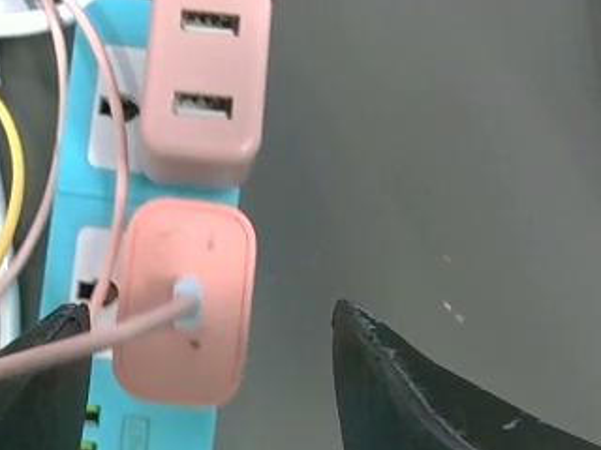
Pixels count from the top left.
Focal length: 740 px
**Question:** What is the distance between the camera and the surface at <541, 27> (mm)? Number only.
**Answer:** 249

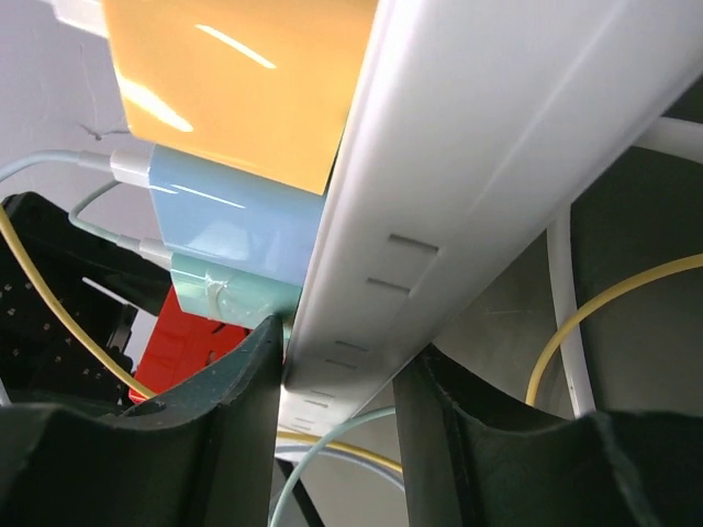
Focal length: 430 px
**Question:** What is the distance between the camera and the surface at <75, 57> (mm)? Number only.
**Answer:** 628

